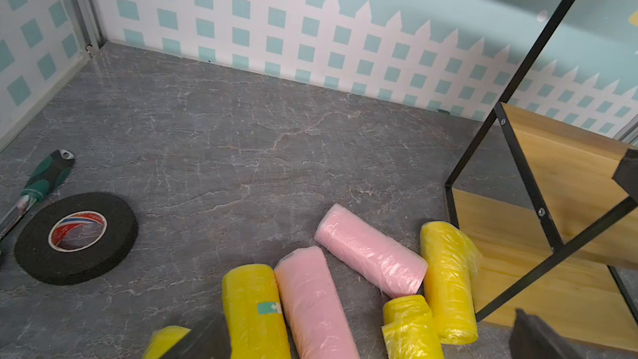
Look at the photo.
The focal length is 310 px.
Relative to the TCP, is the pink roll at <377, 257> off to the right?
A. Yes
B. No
A
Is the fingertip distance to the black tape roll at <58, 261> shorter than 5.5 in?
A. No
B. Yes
A
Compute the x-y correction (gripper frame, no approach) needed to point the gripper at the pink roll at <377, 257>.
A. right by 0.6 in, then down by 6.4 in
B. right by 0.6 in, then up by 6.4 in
A
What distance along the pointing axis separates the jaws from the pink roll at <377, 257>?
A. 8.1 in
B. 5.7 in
A
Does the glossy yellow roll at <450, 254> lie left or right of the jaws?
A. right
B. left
A
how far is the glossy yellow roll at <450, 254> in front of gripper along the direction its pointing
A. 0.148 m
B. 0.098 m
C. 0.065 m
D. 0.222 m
D
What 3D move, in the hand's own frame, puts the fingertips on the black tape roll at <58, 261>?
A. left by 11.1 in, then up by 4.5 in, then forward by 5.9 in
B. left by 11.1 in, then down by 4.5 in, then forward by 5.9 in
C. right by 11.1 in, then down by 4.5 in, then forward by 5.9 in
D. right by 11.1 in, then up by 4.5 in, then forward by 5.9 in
B
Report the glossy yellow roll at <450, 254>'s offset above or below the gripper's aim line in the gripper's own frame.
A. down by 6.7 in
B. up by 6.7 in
A
